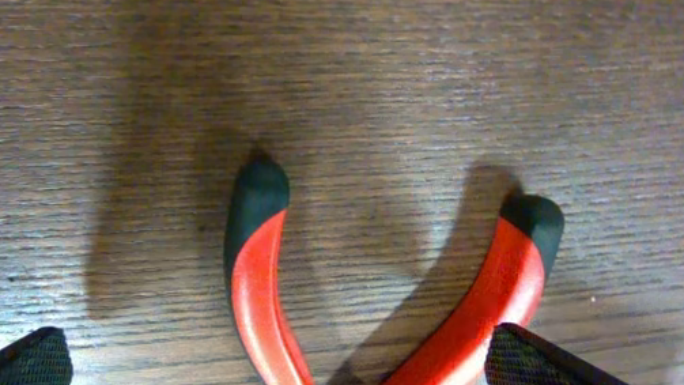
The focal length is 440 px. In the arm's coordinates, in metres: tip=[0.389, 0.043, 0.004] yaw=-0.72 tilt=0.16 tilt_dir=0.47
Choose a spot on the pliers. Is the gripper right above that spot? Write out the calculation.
Pliers: pixel (268, 286)
Where the gripper would land: (276, 342)
Error right in the image ≈ -0.002 m
Error up in the image ≈ 0.014 m
Image right, in the arm's axes = (cos(yaw), sin(yaw)) = (cos(-0.72), sin(-0.72)) = (0.752, -0.659)
Image up, in the arm's axes = (-sin(yaw), cos(yaw)) = (0.659, 0.752)
Move = error right · image right + error up · image up = -0.002 · (0.752, -0.659) + 0.014 · (0.659, 0.752) = (0.008, 0.012) m
New position = tip + move = (0.389, 0.043) + (0.008, 0.012) = (0.397, 0.055) m
Length of the move = √(0.008² + 0.012²) = 0.014 m
Lined up (within 0.02 m)? 0.014 < 0.02, so yes
